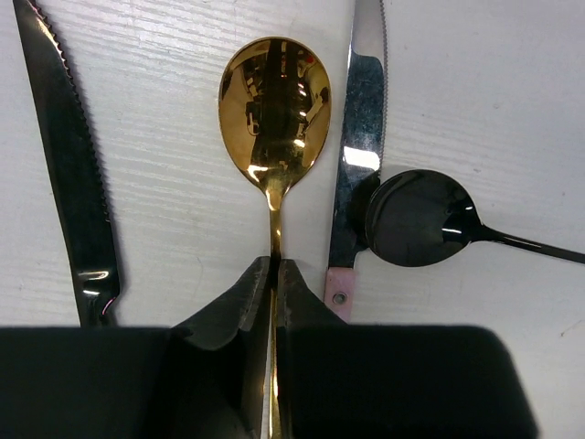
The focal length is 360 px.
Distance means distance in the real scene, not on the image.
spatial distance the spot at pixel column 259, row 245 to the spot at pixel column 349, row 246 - 0.037 metres
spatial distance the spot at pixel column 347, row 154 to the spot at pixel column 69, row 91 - 0.105 metres
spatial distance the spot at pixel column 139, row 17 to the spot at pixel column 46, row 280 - 0.110 metres
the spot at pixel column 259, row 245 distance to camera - 0.147 metres
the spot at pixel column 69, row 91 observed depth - 0.129 metres
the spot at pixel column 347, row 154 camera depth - 0.139 metres
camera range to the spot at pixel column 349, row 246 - 0.146 metres
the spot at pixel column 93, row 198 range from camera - 0.138 metres
